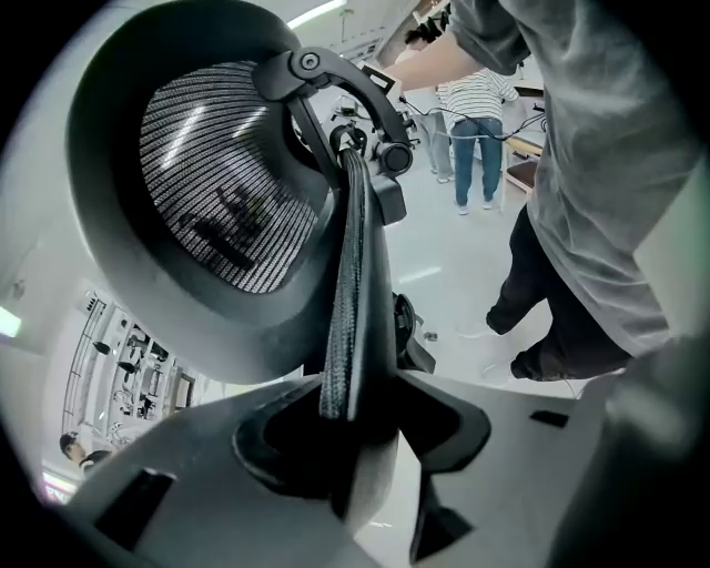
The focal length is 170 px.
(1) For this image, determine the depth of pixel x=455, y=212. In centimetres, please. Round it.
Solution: About 139 cm.
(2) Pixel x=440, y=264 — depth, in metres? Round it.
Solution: Approximately 1.22 m.
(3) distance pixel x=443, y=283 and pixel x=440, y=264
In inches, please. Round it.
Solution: Around 7 in.
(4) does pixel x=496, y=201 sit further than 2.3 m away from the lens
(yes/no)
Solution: no
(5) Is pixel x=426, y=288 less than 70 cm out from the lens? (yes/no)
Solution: no
